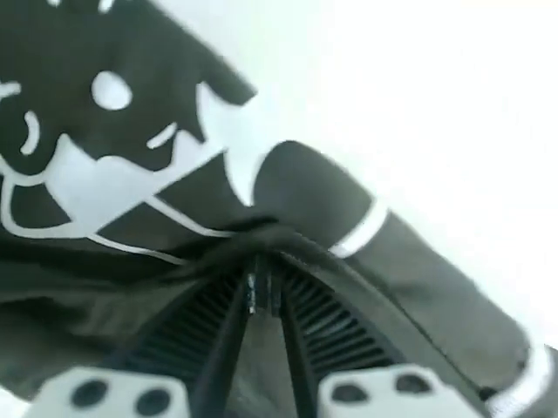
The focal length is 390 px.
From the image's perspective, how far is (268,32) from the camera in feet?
0.381

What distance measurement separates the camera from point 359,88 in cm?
12.3

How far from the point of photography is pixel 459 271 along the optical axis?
5.60 inches

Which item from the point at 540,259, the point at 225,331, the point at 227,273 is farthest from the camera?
the point at 540,259

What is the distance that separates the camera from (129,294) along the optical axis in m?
0.136

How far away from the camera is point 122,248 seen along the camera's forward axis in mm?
129

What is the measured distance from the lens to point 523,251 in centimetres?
14.2

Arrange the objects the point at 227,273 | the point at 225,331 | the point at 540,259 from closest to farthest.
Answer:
the point at 225,331, the point at 227,273, the point at 540,259

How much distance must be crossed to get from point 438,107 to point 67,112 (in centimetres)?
11.3

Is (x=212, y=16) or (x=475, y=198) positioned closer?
(x=212, y=16)

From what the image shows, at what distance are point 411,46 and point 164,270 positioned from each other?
4.20 inches

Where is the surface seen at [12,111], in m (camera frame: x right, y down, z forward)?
(-0.081, -0.029, 0.116)

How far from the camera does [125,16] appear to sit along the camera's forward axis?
4.32 inches

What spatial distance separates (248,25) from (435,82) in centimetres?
6.0

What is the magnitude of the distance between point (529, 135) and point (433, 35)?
4.7 cm

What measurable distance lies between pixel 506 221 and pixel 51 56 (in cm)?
15.4

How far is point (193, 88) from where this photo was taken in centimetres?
11.8

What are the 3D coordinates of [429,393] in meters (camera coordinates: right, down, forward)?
(0.027, 0.035, 0.074)

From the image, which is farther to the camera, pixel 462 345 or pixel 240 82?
pixel 462 345

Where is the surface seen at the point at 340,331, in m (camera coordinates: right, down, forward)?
(0.013, 0.029, 0.094)

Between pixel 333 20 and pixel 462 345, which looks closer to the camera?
pixel 333 20

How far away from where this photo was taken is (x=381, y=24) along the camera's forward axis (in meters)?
0.117
